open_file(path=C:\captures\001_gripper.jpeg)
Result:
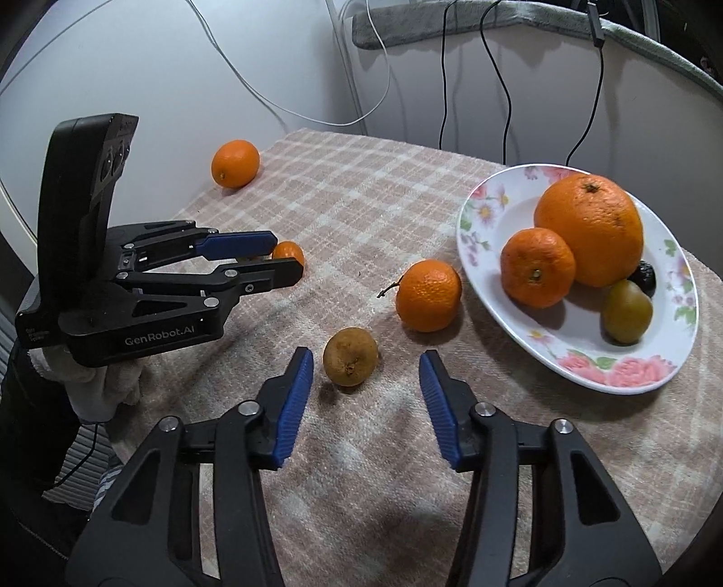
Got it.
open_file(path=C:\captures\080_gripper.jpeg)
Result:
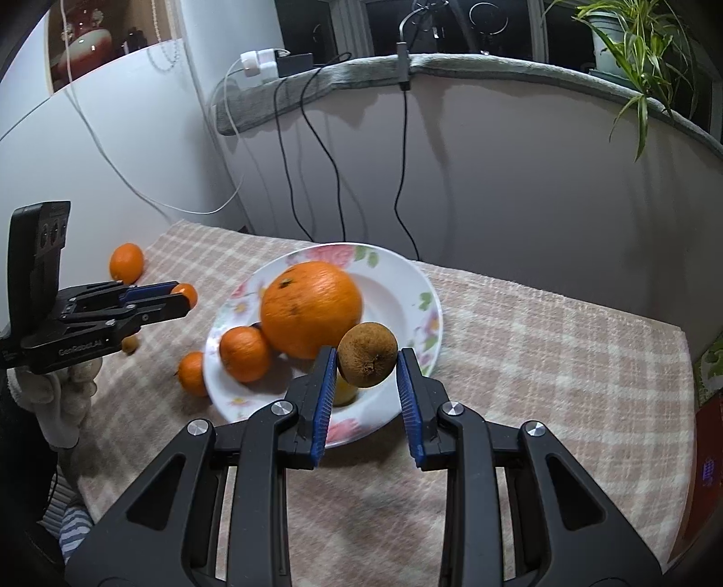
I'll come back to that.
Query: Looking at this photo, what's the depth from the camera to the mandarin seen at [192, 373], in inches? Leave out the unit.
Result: 6.9
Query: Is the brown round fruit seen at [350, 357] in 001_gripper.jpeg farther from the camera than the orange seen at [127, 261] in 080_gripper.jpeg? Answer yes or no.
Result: no
